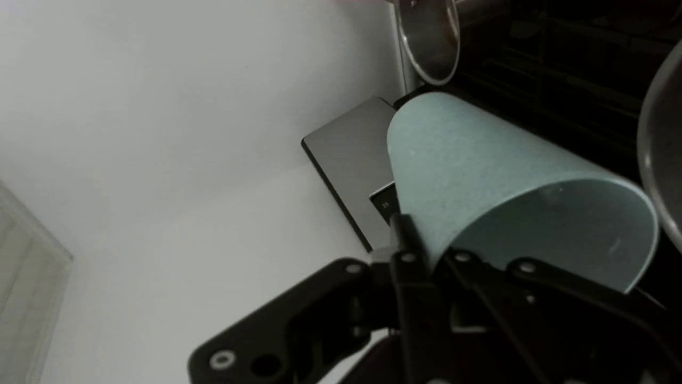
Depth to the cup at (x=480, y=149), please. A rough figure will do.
~154 mm
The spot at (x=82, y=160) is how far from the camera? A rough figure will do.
~758 mm
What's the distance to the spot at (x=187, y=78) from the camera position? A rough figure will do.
~728 mm
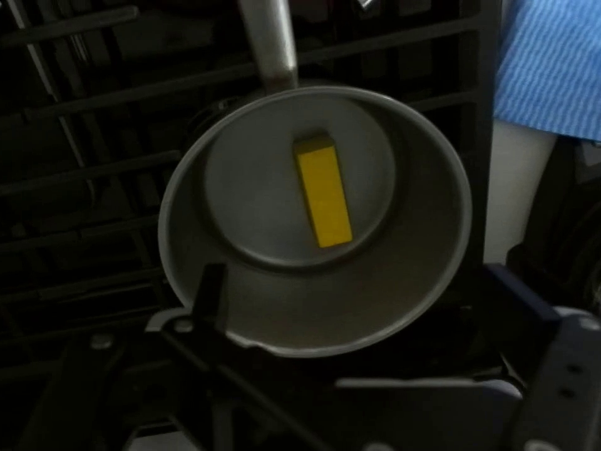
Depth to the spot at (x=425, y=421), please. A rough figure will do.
~88 mm
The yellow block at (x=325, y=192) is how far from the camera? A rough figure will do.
~338 mm
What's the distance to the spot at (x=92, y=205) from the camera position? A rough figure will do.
~372 mm
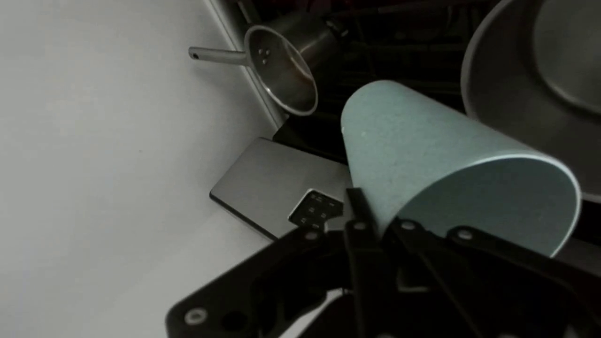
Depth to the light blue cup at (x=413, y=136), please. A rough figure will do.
~152 mm
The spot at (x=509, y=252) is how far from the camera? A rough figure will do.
~110 mm
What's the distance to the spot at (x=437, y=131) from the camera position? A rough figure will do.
~149 mm
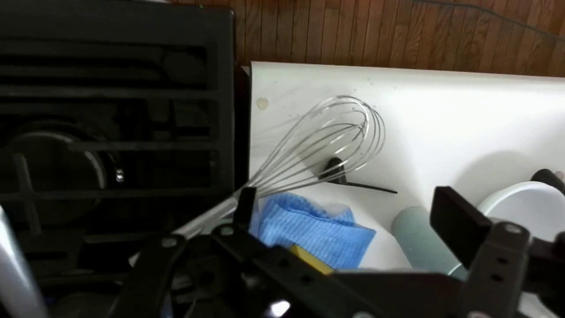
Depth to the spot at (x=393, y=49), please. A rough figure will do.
~1383 mm
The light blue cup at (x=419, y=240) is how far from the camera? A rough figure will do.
~374 mm
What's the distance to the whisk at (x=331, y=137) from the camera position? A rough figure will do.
~379 mm
